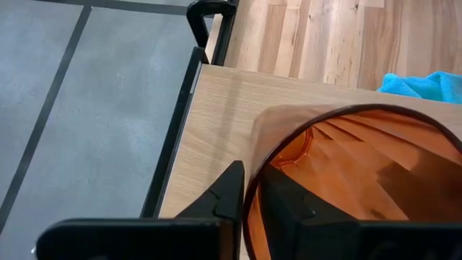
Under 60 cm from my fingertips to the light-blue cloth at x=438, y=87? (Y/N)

Y

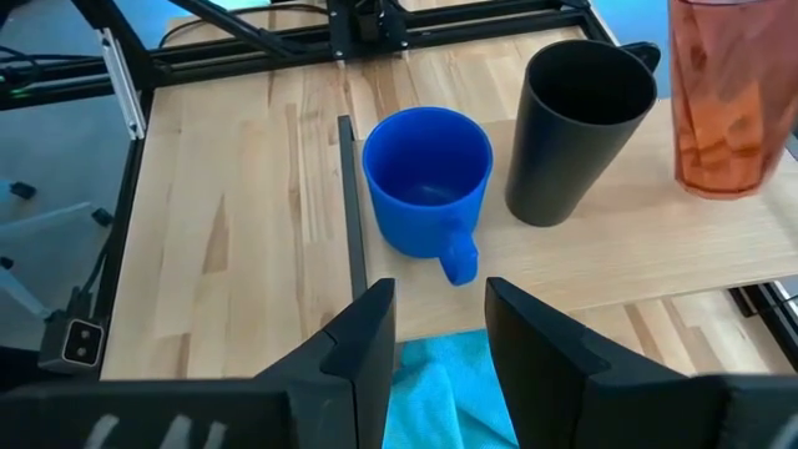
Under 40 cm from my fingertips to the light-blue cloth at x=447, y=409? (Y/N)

Y

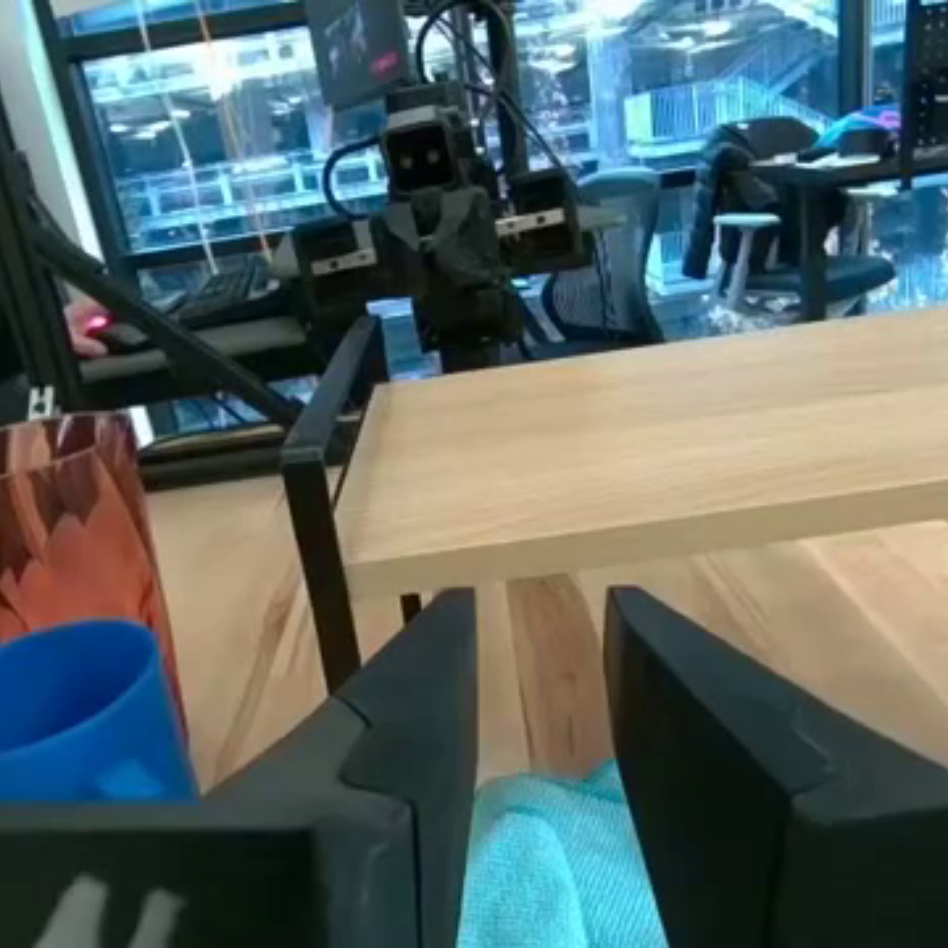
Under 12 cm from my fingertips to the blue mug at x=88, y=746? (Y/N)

N

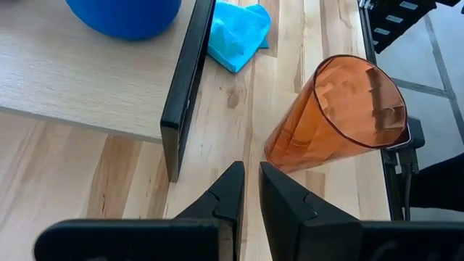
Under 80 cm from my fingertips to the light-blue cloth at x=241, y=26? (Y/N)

Y

